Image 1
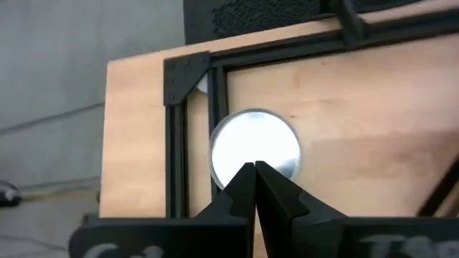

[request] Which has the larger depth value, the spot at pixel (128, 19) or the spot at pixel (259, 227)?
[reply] The spot at pixel (128, 19).
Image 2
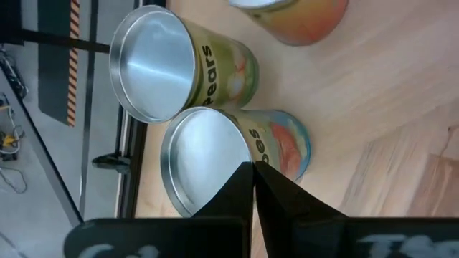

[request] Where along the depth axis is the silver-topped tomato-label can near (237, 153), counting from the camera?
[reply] Roughly 4.8 inches.
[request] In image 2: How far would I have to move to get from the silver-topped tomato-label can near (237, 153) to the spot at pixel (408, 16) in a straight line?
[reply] Roughly 6.1 inches.
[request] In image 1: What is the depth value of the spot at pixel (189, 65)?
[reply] Roughly 10.8 inches.
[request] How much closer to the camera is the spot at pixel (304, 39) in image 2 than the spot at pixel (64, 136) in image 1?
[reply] 44.4 inches.
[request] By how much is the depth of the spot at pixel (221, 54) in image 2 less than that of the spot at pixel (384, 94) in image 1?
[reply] 3.2 inches.
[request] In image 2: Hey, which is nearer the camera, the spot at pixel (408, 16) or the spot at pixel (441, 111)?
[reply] The spot at pixel (408, 16).
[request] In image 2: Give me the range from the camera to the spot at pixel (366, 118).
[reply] Roughly 7.0 inches.
